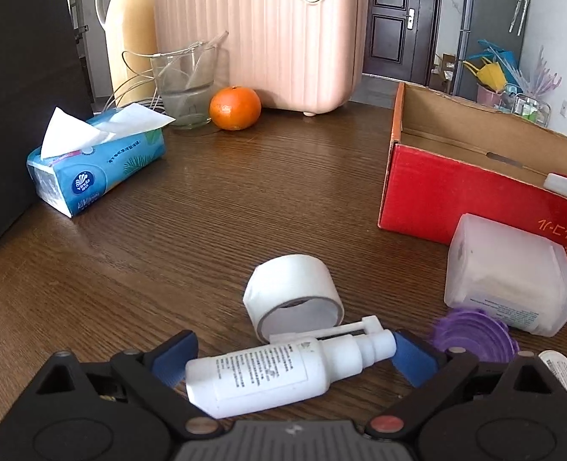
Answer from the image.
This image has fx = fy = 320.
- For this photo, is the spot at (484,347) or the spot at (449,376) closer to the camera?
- The spot at (449,376)
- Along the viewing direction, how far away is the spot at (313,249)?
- Roughly 0.215 m
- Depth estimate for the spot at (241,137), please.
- Roughly 0.363 m
